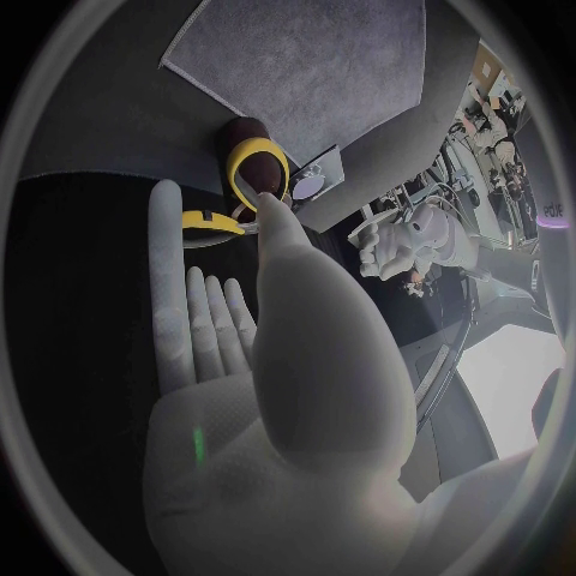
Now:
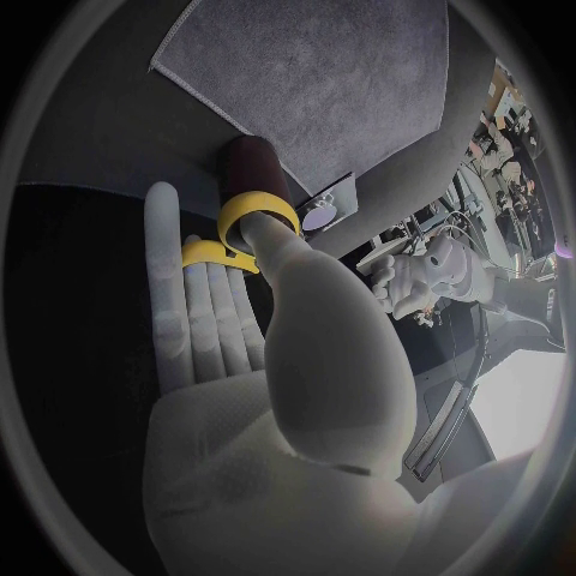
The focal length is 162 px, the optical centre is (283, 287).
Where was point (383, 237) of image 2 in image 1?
[374, 207]
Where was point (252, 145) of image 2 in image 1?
[246, 126]
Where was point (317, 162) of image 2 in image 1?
[304, 137]
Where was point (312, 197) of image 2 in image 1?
[301, 168]
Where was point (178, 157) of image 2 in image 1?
[182, 139]
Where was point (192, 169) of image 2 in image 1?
[194, 149]
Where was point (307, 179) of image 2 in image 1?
[296, 152]
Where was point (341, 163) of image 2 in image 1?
[326, 137]
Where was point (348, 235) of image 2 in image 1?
[337, 204]
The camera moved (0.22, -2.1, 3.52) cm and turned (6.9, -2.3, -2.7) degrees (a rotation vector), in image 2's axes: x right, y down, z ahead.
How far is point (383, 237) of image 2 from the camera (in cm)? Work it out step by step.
Same point in image 1: (374, 207)
Lens distortion: too large to triangulate
Estimated depth ≈ 178.4 cm
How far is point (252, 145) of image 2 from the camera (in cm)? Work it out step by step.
Same point in image 1: (246, 126)
Lens distortion: too large to triangulate
Estimated depth ≈ 14.3 cm
